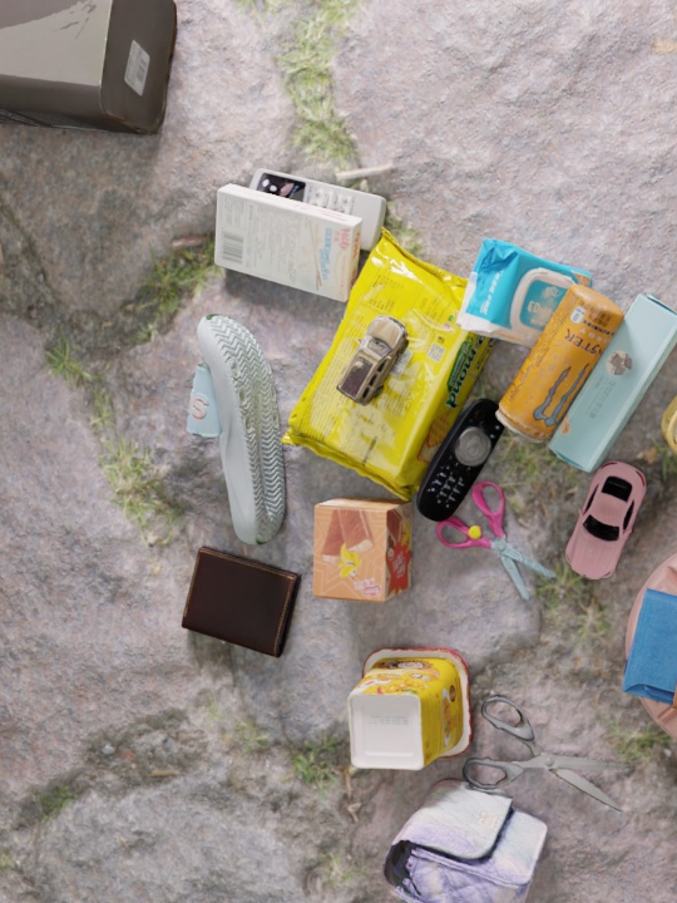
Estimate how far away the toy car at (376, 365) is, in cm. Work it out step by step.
Opposite edges: (397, 319), (352, 401)
Physical span across the view ≈ 9.0 cm
Apparent span = sqrt((397 - 352)^2 + (401 - 319)^2) = 94 px
Focal length ≈ 1150 px
Distance from the camera = focal length * physical span / apparent span = 1150 * 9.0 / 94 = 110.1 cm
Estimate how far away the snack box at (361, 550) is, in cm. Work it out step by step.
Opposite edges: (361, 499), (361, 601)
Physical span across the view ≈ 10.4 cm
Apparent span = 601 - 499 = 102 px
Distance from the camera = focal length * physical span / apparent span = 1150 * 10.4 / 102 = 117.3 cm
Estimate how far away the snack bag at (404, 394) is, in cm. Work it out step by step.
Opposite edges: (444, 269), (346, 467)
Physical span across the view ≈ 22.5 cm
Apparent span = sqrt((444 - 346)^2 + (467 - 269)^2) = 221 px
Distance from the camera = focal length * physical span / apparent span = 1150 * 22.5 / 221 = 117.1 cm
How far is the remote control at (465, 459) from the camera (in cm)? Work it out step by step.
Opposite edges: (494, 400), (426, 517)
Physical span across the view ≈ 13.8 cm
Apparent span = sqrt((494 - 426)^2 + (517 - 400)^2) = 135 px
Distance from the camera = focal length * physical span / apparent span = 1150 * 13.8 / 135 = 117.6 cm
